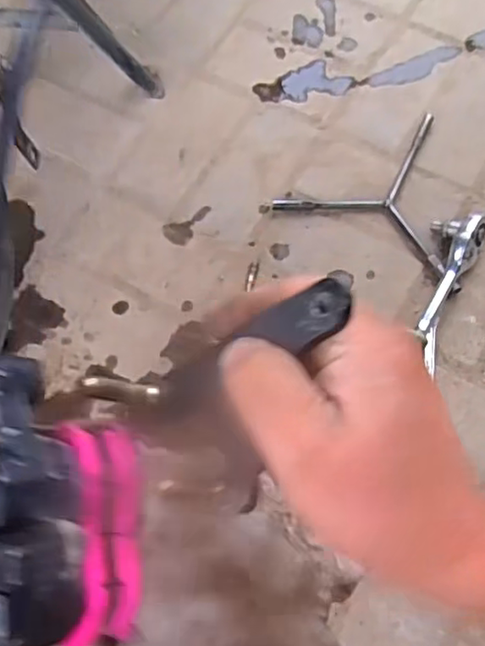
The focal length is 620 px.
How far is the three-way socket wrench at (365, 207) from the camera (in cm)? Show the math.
Edge pixels: (267, 210), (432, 115)
Actual span across the line of sight ≈ 22.7 cm
Span in the image = √((432 − 267)² + (210 − 115)²) = 190 px
Distance = focal length × actual span / span in the image = 620 × 22.7 / 190 = 74.1 cm
